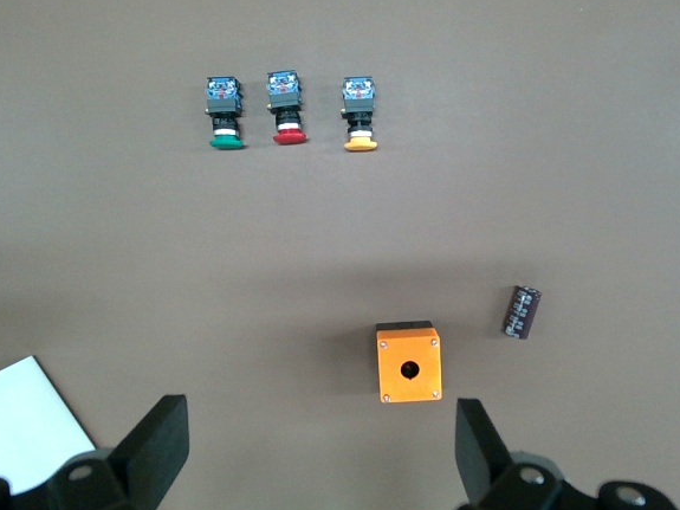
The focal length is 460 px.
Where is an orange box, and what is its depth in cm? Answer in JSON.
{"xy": [407, 344], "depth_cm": 52.7}
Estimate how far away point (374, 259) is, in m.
0.58
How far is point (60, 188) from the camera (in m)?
0.57
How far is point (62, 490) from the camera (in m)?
0.10
